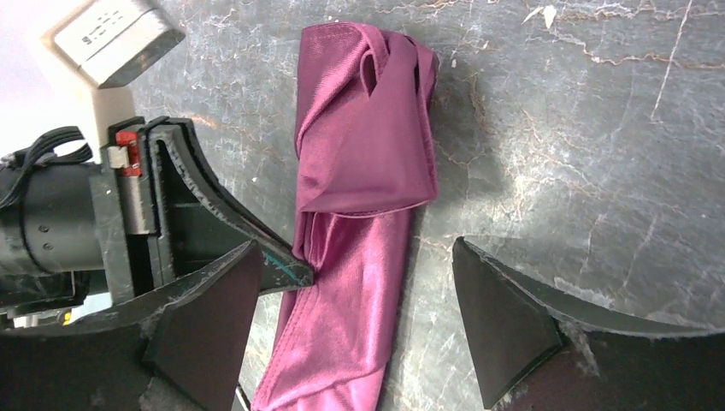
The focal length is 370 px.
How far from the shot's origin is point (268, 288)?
0.224 meters

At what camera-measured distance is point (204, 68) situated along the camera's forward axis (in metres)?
0.342

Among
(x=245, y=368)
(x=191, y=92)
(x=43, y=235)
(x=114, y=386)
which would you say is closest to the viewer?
(x=114, y=386)

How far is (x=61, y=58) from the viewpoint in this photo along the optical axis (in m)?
0.142

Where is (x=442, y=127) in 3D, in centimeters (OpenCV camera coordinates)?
(3.9, -3.8, 17.8)

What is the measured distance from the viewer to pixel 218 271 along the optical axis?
0.108 metres

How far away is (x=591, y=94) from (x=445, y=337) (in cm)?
12.3

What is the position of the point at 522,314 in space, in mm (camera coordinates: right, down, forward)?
(37, 25, 85)

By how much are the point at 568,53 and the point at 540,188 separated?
0.172 ft

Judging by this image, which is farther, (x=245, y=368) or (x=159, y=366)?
(x=245, y=368)

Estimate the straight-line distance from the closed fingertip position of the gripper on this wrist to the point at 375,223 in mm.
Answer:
44

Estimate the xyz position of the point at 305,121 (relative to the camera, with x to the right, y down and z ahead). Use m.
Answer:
(-0.030, -0.047, 0.202)

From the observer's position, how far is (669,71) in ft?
0.396

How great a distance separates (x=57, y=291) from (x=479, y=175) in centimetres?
40.6

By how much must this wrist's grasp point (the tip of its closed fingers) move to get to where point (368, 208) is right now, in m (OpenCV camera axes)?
(0.005, -0.016, 0.015)

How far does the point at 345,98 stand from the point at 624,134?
0.126 m

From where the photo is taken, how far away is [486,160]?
164mm

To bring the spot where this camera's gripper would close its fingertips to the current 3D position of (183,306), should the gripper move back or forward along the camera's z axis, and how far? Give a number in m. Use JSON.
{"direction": "back", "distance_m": 0.067}

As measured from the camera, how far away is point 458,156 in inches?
6.81

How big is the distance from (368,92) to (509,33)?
68 millimetres

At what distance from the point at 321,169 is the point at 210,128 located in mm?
183

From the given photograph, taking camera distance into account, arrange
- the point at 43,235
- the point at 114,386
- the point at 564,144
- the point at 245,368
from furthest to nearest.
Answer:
the point at 245,368 → the point at 43,235 → the point at 564,144 → the point at 114,386

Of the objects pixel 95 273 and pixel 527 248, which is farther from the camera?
pixel 95 273

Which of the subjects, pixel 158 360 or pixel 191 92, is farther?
pixel 191 92

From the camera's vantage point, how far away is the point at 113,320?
0.072 m

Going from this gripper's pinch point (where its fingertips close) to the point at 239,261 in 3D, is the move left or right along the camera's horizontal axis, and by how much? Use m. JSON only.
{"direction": "left", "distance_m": 0.038}

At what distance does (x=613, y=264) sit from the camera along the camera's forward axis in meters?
0.133
